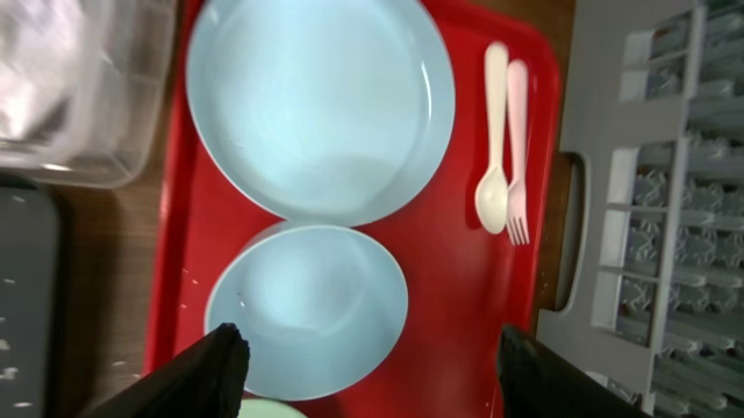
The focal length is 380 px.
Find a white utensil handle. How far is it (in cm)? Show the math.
Pixel: (496, 52)
Edge pixels: (496, 42), (496, 165)
Span in pixels = 165 - 42 = 123 px
Physical span ≈ 10.3 cm
Depth = focal length * physical span / span in pixels = 380 * 10.3 / 123 = 31.8 cm
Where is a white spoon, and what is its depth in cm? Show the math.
Pixel: (492, 192)
Edge pixels: (491, 44), (491, 232)
Span in pixels = 232 - 44 = 188 px
Physical span ≈ 15.7 cm
Depth = focal length * physical span / span in pixels = 380 * 15.7 / 188 = 31.7 cm
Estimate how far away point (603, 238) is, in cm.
31.3
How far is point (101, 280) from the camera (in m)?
0.232
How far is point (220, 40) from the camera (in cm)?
24.2
